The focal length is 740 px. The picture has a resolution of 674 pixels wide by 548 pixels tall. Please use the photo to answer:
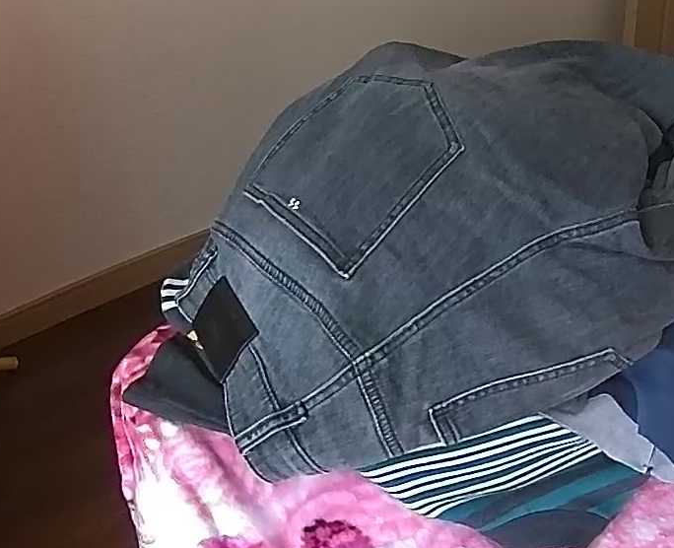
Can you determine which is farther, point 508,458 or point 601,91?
point 601,91

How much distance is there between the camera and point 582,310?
0.462 metres

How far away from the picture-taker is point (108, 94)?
1316 millimetres

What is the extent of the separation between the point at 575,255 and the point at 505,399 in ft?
0.351

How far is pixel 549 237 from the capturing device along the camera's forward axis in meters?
0.475

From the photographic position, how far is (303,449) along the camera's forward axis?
1.491 ft

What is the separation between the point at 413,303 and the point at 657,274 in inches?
6.81

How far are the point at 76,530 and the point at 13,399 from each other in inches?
14.12

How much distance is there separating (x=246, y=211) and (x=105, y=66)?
87.2cm

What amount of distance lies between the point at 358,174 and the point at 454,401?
0.172 metres

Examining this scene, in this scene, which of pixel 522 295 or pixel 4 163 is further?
pixel 4 163

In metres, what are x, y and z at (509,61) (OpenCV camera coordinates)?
(0.150, -0.191, 0.618)

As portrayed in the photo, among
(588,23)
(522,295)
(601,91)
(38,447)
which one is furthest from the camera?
(588,23)

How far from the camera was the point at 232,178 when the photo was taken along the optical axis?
155.2 centimetres

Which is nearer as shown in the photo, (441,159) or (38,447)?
(441,159)

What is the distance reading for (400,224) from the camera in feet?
1.604

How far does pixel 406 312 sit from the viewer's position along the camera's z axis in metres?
0.466

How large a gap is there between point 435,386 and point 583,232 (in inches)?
5.71

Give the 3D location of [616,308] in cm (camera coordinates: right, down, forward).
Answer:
(18.5, 1.7, 46.5)

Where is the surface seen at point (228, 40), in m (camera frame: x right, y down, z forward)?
(-0.207, -0.462, 1.384)

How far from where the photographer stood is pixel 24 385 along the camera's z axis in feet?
4.421

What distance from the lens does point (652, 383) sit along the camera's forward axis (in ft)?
1.625

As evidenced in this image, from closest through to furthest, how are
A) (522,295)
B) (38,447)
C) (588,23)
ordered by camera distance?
(522,295) < (38,447) < (588,23)
